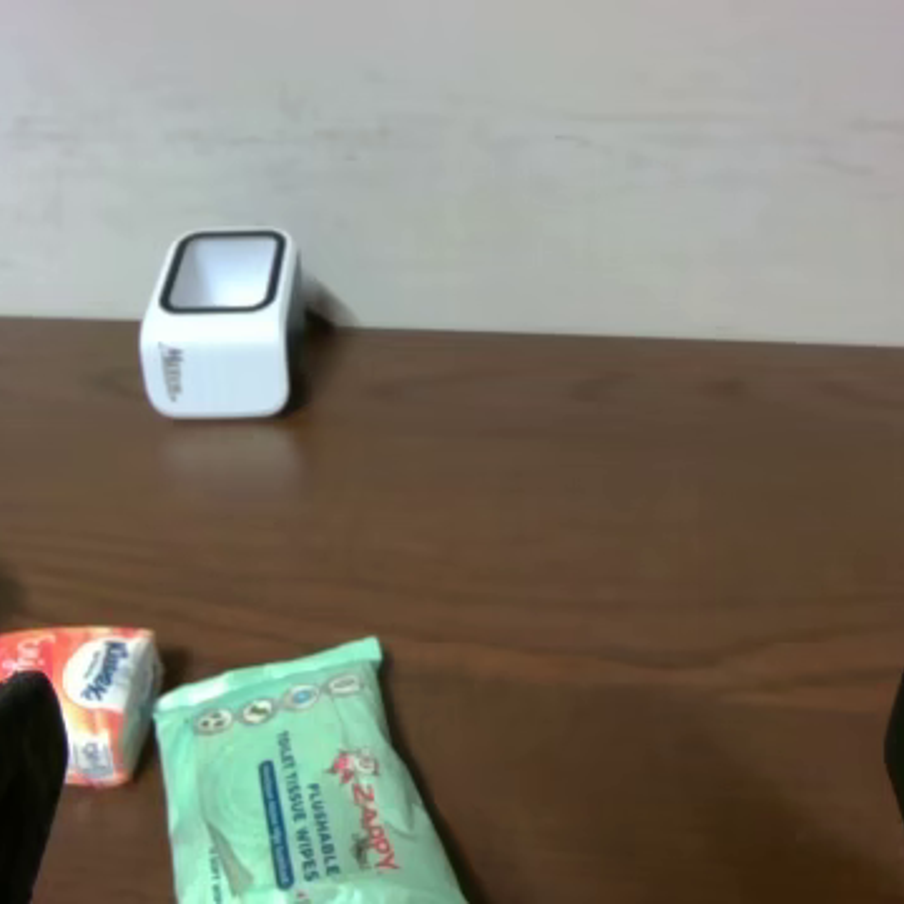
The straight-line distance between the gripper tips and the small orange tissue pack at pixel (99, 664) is 23 centimeters.
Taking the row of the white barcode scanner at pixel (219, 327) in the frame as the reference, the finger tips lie below it.
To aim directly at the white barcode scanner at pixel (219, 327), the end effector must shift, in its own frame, down.
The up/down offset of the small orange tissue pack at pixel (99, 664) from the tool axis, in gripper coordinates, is 12 centimeters down.
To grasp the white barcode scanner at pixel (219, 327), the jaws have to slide left.
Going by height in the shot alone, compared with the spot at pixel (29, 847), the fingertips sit higher.
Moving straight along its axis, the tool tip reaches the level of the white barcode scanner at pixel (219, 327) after 39 centimeters.
